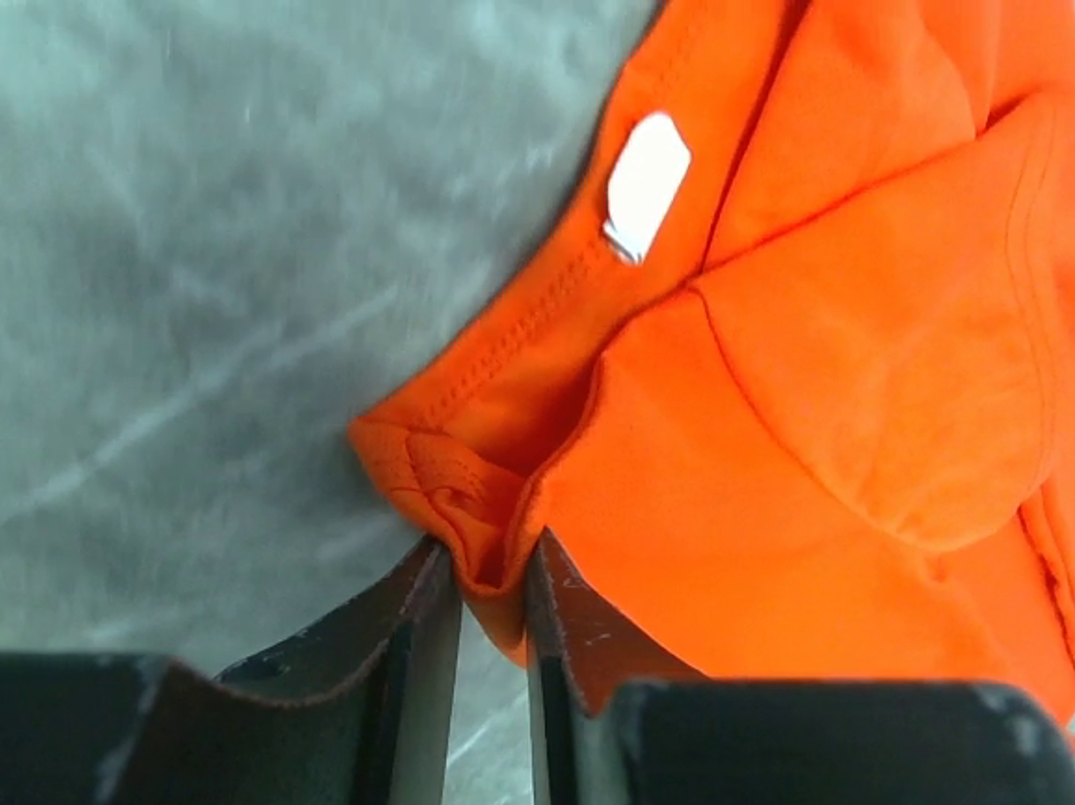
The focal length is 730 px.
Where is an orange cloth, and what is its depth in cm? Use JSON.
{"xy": [815, 437], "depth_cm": 19.6}
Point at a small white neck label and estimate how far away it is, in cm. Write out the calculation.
Location: (655, 158)
Edge pixels: (612, 246), (674, 123)
Apparent size = √((674 - 612)² + (246 - 123)²) = 138 px
True size ≈ 3.0 cm
Distance = focal length × true size / apparent size = 730 × 3.0 / 138 = 15.9 cm
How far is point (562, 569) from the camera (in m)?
0.114
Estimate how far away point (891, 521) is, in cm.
22.9
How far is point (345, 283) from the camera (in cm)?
13.4
